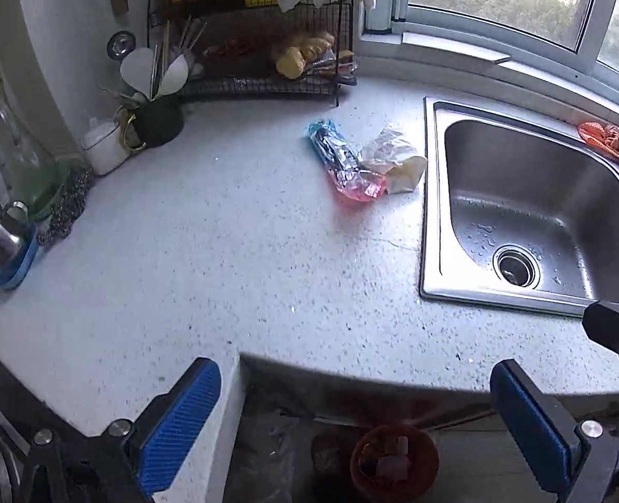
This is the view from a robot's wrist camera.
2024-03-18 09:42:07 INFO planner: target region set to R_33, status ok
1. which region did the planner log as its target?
R_33
2. Which object, the crumpled white wrapper near (x=396, y=160) or the steel sink near (x=546, y=219), has more distance to the camera?
the steel sink
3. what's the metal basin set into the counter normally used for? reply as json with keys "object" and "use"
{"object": "sink", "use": "washing dishes and food"}
4. How much more distant from the viewpoint is the red bin near (x=394, y=461) than the point at (x=375, y=63)?
about 18.2cm
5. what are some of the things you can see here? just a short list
sink, counter, crumpled wrappers, wire rack, utensils, window, bin
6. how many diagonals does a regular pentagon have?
five
7. What is the distance between the camera and the point at (x=397, y=89)?
about 51.7cm
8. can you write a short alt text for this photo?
a pale speckled kitchen counter with crumpled wrappers lying beside a metal sink under a window.
9. camera to the utensil cup near (x=158, y=120) distance pls
about 43.3cm
